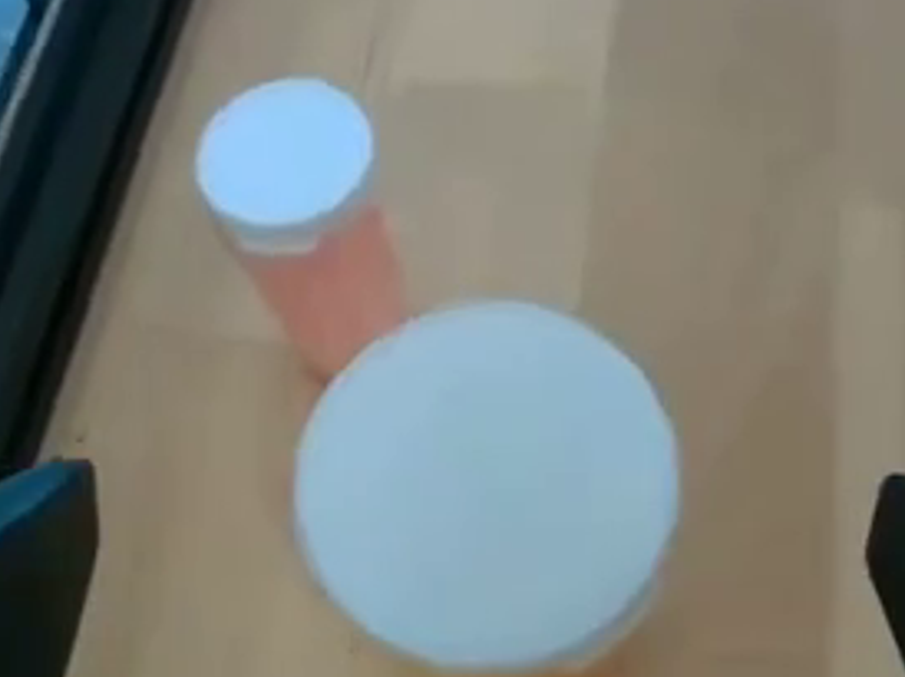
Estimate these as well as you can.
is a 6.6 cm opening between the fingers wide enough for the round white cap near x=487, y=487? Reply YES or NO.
YES.
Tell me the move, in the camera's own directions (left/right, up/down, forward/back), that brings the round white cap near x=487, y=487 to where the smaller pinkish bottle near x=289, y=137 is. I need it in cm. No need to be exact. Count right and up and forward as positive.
[-3, 5, 3]
